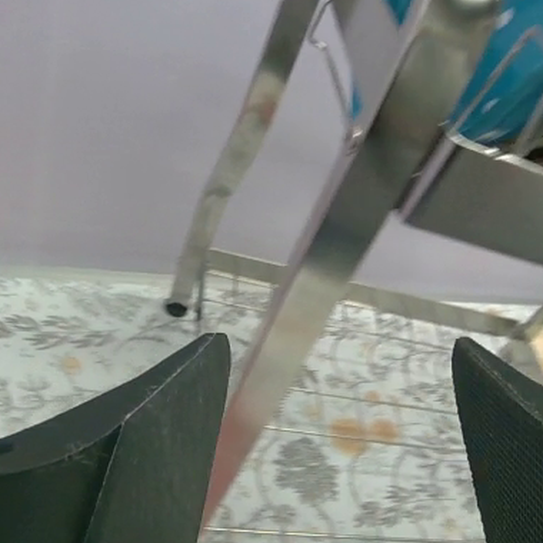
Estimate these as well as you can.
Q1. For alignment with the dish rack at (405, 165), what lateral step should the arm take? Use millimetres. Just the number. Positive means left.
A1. -18

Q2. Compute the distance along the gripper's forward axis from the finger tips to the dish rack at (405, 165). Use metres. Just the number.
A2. 0.040

